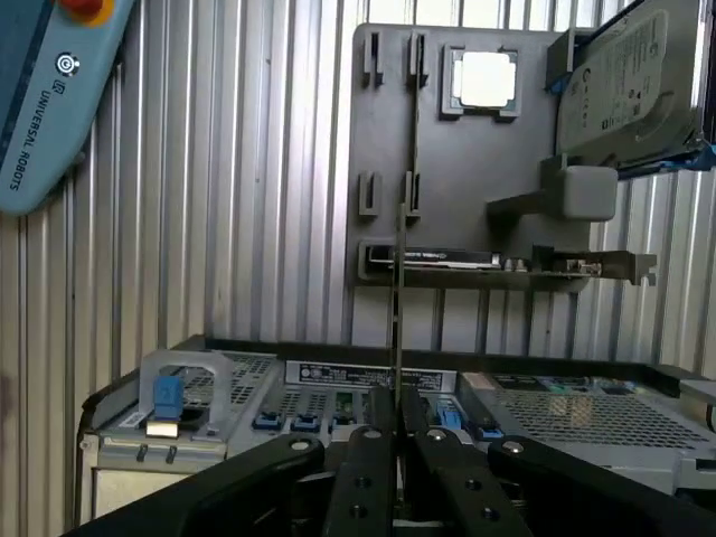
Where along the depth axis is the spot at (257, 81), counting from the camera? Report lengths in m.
0.37 meters

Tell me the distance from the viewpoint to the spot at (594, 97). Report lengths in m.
0.31 meters

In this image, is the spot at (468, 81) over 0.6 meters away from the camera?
no

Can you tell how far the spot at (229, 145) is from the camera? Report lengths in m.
0.37 meters

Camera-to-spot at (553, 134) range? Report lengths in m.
0.37 meters

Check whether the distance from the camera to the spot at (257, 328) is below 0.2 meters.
no

